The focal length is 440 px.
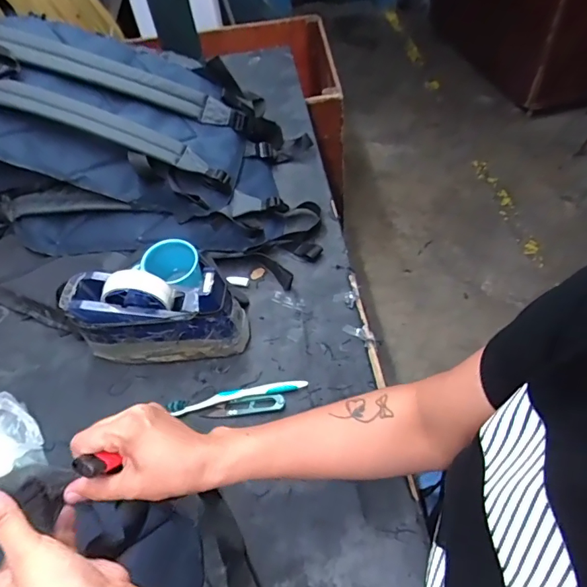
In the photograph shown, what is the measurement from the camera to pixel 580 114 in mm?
2273

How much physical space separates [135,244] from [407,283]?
1207 mm

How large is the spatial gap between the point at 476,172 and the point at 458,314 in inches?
32.39

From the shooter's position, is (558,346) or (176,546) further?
(176,546)

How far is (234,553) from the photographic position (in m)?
0.442

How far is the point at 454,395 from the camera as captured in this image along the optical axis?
0.348 metres

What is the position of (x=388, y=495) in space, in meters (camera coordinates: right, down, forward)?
(0.099, 0.211, 0.458)

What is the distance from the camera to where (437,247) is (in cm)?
176.3

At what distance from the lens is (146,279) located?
20.57 inches

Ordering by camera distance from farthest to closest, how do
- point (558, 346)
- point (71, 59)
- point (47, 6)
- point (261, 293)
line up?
point (47, 6), point (71, 59), point (261, 293), point (558, 346)

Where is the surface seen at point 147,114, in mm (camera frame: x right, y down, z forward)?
(-240, -295, 720)

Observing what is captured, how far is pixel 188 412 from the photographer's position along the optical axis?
1.743 feet

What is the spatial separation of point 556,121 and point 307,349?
233.8 centimetres

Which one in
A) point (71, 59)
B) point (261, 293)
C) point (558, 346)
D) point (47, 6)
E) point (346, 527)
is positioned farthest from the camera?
point (47, 6)

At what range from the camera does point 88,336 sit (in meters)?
0.556

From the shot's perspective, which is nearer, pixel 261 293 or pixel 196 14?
pixel 261 293

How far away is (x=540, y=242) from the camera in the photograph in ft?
5.660

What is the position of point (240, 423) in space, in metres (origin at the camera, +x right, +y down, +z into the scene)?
(-0.063, 0.157, 0.528)

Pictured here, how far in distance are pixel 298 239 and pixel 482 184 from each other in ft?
5.159

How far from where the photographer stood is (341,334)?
586 mm

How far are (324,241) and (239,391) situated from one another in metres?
0.278

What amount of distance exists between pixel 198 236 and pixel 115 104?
260 mm
